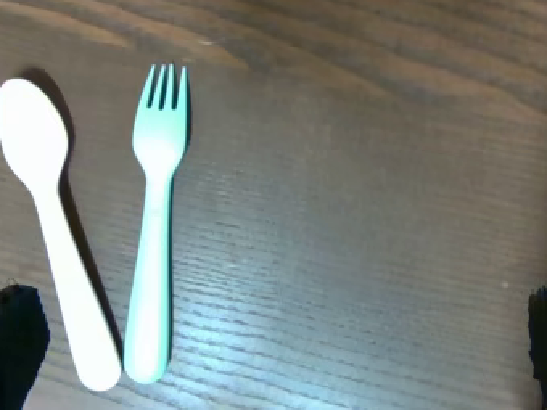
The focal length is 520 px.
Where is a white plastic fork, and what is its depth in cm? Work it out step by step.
Position in the image: (160, 123)
Edges: (142, 382), (164, 66)
Size in the image = √((164 − 142)² + (382 − 66)²) = 317 px
True size ≈ 15.9 cm
Distance from the camera = focal length × true size / size in the image = 520 × 15.9 / 317 = 26.1 cm
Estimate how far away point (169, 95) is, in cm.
26.0
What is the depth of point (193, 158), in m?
0.266
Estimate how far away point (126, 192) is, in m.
0.266
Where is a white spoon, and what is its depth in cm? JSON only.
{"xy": [31, 129], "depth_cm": 25.8}
